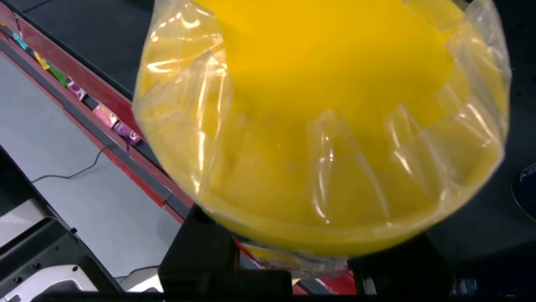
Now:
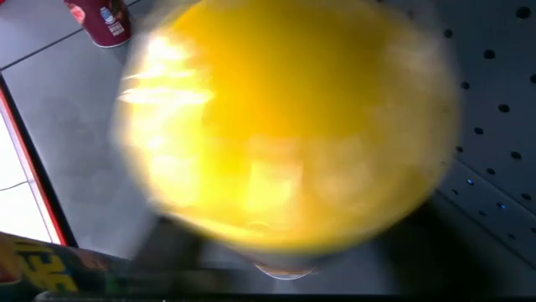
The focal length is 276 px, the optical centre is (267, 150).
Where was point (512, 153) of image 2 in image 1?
out of view
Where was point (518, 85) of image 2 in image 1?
out of view
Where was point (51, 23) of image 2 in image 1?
out of view
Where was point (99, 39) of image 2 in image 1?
out of view
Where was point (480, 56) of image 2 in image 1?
out of view
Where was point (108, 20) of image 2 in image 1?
out of view
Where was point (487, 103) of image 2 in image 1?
out of view
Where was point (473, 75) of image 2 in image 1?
out of view
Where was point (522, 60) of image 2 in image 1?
out of view
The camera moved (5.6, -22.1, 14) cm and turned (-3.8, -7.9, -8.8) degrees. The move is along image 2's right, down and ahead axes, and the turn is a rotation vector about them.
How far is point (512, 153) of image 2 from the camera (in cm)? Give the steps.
In image 1: out of view, so can't triangulate
Estimated depth ≈ 17.5 cm
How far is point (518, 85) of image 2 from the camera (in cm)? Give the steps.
In image 1: out of view, so can't triangulate
Estimated depth ≈ 14.9 cm
